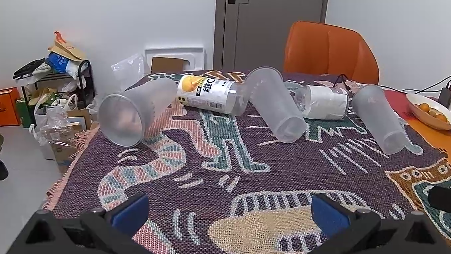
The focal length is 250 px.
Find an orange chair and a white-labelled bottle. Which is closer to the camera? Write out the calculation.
Orange chair: at (330, 53), depth ≈ 97.1 cm
White-labelled bottle: at (324, 102), depth ≈ 45.2 cm
Comparison: 45.2 < 97.1
Closer to the camera: white-labelled bottle
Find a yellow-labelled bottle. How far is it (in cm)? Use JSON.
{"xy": [211, 94], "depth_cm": 44.1}
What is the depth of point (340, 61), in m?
0.975
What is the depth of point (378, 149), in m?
0.407
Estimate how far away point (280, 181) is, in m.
0.329
